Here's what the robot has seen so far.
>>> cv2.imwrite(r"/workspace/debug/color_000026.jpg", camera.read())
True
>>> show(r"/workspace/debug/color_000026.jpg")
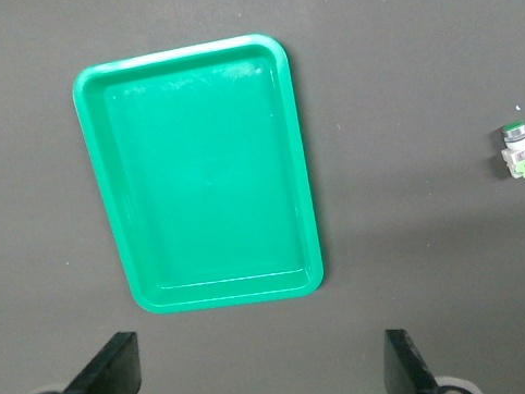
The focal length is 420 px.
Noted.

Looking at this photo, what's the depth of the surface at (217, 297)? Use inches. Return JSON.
{"estimate_in": 22.7}
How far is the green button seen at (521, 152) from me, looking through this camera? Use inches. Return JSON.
{"estimate_in": 18.6}
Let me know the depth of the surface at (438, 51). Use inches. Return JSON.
{"estimate_in": 18.9}
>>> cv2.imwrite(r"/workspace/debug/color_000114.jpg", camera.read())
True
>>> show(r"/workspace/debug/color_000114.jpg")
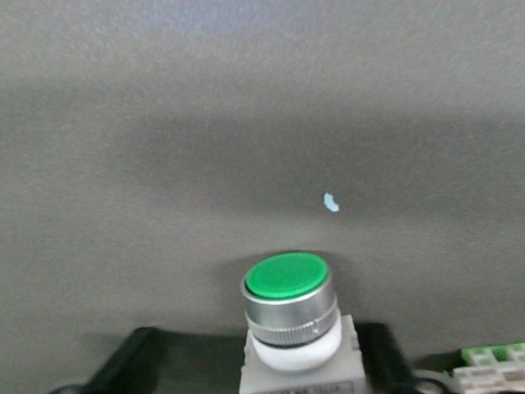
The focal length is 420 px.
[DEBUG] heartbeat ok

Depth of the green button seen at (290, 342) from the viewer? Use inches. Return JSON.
{"estimate_in": 4.7}
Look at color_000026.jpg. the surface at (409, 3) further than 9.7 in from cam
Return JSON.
{"estimate": true}
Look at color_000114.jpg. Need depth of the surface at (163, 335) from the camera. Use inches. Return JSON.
{"estimate_in": 5.9}
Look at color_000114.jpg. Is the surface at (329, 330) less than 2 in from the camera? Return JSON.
{"estimate": false}
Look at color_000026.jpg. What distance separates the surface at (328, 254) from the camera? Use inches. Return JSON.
{"estimate_in": 22.3}
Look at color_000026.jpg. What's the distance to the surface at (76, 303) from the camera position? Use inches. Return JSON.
{"estimate_in": 25.1}
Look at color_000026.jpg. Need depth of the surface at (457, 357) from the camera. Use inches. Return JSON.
{"estimate_in": 22.9}
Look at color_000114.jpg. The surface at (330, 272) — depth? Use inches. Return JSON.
{"estimate_in": 5.0}
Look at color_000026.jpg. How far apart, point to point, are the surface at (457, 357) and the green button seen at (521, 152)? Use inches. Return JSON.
{"estimate_in": 12.0}
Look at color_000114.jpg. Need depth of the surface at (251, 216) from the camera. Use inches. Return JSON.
{"estimate_in": 5.3}
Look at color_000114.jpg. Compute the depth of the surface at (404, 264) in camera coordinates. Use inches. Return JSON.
{"estimate_in": 5.4}
